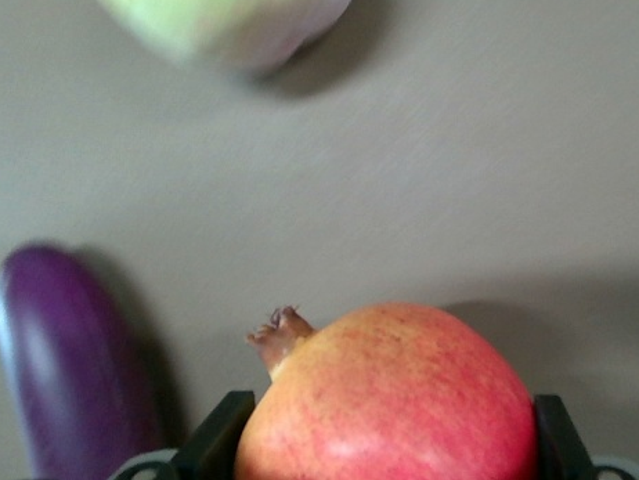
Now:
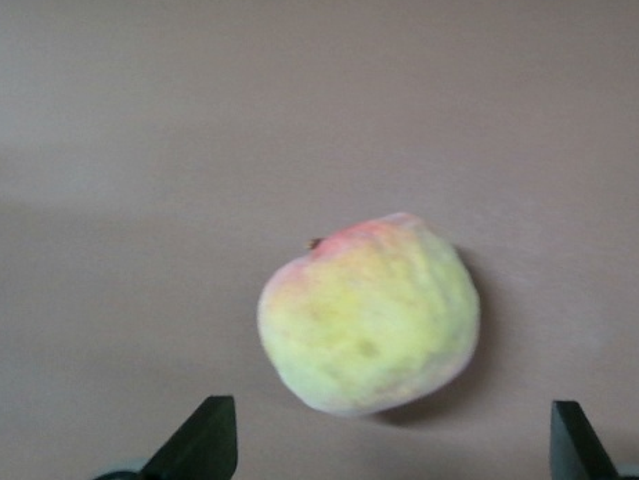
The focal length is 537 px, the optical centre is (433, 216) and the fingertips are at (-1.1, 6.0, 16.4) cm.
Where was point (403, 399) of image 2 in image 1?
[286, 8]
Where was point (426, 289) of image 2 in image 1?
out of view
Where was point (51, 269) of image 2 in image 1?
out of view
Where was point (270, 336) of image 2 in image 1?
out of view
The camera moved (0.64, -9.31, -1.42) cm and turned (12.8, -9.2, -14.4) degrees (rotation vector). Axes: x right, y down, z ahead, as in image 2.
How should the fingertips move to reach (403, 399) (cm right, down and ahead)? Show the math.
Same point in image 1: (286, 8)
Lens distortion: small
With the camera's turn undone = (286, 8) rotated by (-12.8, 9.2, 14.4) degrees = (418, 122)
Parallax in y = 122 - 399 = -277 px
Pixels from centre = 122 - 216 = -94 px
Depth = (focal length × move down - pixels from centre × move ahead) / parallax = (537 × (-9.31) - (-94) × (-1.42)) / (-277) = (-4999.47 - 133.48) / (-277) = -5132.95 / (-277) = 18.5 cm
Right of the camera = (x - centre x) × depth / focal length = (403 - 433) × 18.5 / 537 = -1.0 cm
Down from the camera = (y - centre y) × depth / focal length = (399 - 216) × 18.5 / 537 = 6.3 cm
From the fingertips = (right, down, depth) - fingertips = (-1.0, 6.3, 18.5) - (-1.1, 6.0, 16.4) = (0.1, 0.3, 2.1) cm
Would closing now pinch that exact spot? no
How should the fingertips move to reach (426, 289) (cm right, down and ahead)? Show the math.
Same point in image 1: out of view, so can't triangulate
Depth by eye ≈ 17.9 cm
Right of the camera = (x - centre x) × depth / focal length = (426 - 433) × 17.9 / 537 = -0.2 cm
Down from the camera = (y - centre y) × depth / focal length = (289 - 216) × 17.9 / 537 = 2.4 cm
From the fingertips = (right, down, depth) - fingertips = (-0.2, 2.4, 17.9) - (-1.1, 6.0, 16.4) = (0.9, -3.6, 1.5) cm
Would closing now pinch that exact spot? no
